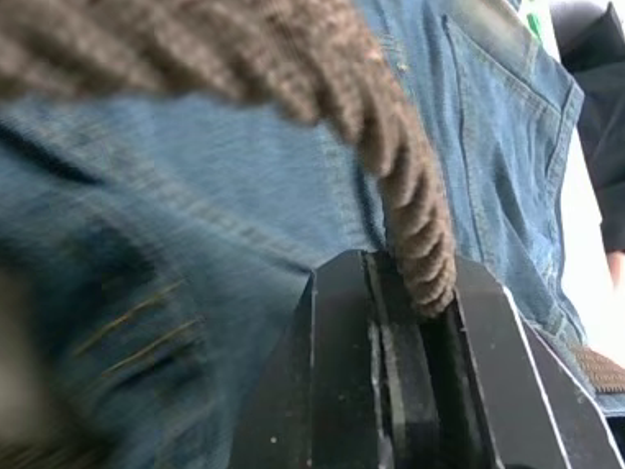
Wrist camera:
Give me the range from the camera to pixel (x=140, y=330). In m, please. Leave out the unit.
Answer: 0.118
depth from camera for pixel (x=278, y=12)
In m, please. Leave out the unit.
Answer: 0.058
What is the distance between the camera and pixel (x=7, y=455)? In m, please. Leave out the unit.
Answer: 0.112
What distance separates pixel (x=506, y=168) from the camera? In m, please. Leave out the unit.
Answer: 0.359
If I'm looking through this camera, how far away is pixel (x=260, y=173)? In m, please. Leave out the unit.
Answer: 0.175
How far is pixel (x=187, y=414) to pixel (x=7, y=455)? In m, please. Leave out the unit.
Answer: 0.030
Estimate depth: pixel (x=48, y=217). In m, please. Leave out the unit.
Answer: 0.116
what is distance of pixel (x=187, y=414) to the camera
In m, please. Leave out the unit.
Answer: 0.120
